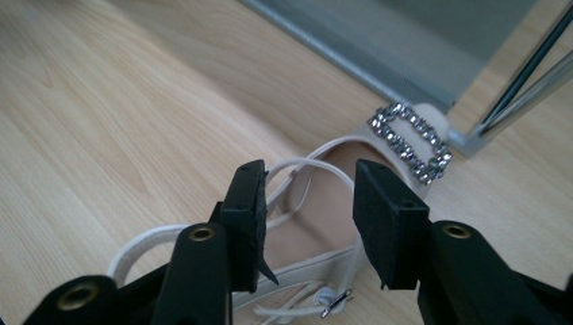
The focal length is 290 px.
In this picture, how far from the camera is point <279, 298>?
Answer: It's roughly 19.6 cm from the lens.
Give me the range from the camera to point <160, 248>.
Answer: It's about 21.0 cm away.
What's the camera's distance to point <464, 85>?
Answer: Roughly 24.9 cm.
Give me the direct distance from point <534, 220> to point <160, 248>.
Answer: approx 27.0 cm
